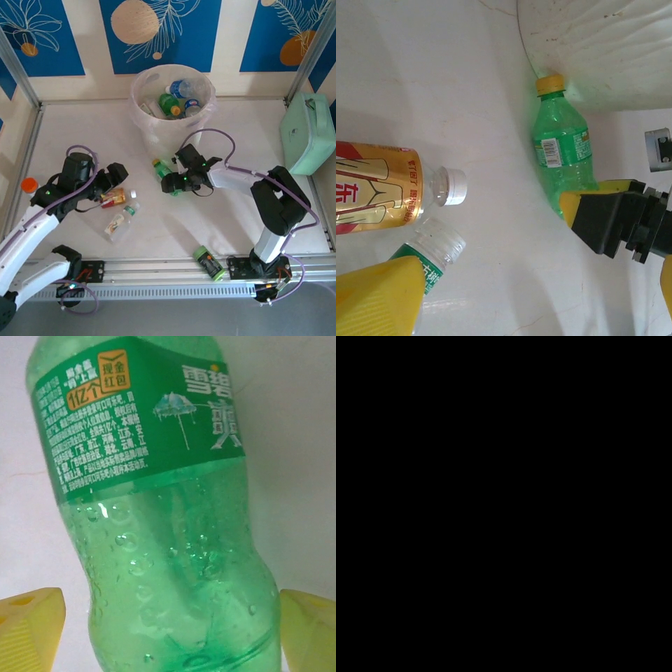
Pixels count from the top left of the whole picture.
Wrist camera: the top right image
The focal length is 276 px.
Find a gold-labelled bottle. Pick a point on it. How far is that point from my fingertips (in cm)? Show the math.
Where the fingertips would meet: pixel (541, 270), depth ≈ 9.4 cm
Gold-labelled bottle: pixel (362, 189), depth ≈ 16.3 cm
Forward = object depth - fingertip depth = 16.3 - 9.4 = 6.9 cm
Right of the fingertips ≈ -10.6 cm
Down from the fingertips ≈ -2.2 cm
Total distance = sqrt(forward^2 + right^2 + down^2) = sqrt(6.9^2 + (-10.6)^2 + (-2.2)^2) = 12.8 cm
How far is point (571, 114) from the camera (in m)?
0.297
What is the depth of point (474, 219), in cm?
27.7
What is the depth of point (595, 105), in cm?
32.7
